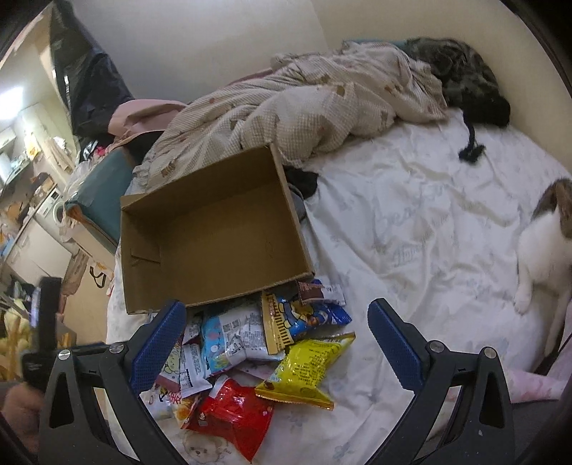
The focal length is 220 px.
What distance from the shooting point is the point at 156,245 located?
0.385 meters

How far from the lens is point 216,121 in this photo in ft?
1.952

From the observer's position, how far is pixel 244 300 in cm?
27.7

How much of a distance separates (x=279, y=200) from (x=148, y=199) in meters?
0.219

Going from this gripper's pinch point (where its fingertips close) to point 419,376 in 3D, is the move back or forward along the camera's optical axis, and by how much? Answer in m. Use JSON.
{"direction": "back", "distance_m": 0.076}

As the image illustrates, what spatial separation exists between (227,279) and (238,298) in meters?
0.063

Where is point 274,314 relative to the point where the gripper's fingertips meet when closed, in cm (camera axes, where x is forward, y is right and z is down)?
(11.3, -0.5, 5.2)

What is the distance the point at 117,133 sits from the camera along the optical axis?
744 millimetres

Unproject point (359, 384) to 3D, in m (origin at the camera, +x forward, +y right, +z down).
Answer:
(0.197, 0.093, 0.166)

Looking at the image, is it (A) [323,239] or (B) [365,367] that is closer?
(B) [365,367]

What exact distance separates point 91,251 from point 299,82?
113.9 cm

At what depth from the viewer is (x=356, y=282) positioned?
0.278 meters

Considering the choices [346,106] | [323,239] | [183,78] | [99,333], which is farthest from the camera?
[183,78]

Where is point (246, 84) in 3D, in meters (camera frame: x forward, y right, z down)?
(0.613, -0.103, -0.522)

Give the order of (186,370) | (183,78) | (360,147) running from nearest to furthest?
(186,370) < (360,147) < (183,78)

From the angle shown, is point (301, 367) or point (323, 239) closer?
point (301, 367)

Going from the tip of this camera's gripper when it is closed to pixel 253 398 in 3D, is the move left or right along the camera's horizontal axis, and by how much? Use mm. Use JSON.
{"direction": "left", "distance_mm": 28}

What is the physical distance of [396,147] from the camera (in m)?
0.414

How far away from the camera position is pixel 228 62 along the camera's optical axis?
1193 mm

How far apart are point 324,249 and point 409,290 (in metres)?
0.143

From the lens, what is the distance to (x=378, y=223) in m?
0.313

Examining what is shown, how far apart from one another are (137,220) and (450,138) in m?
0.740

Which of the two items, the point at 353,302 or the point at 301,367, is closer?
the point at 301,367

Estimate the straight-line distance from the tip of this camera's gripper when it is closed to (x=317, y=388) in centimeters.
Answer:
11.1

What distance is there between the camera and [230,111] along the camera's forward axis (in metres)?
0.559

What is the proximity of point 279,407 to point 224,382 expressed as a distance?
0.072m

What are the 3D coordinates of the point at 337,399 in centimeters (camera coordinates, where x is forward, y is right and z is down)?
(19.4, 6.9, 18.2)
